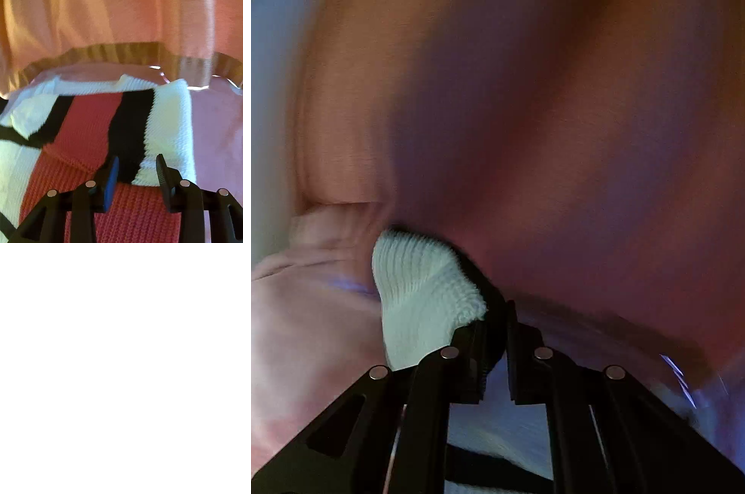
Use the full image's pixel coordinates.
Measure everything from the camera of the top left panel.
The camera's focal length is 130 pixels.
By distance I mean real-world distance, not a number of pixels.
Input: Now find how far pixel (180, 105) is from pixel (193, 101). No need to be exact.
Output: approx. 8 centimeters
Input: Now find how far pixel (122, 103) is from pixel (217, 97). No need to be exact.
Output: approx. 20 centimeters
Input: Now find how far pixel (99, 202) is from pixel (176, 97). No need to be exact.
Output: approx. 17 centimeters
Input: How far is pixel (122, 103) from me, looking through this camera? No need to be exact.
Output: approx. 21 centimeters
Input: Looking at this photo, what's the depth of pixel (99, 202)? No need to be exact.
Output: approx. 7 centimeters
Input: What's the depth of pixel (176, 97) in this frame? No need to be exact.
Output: approx. 18 centimeters
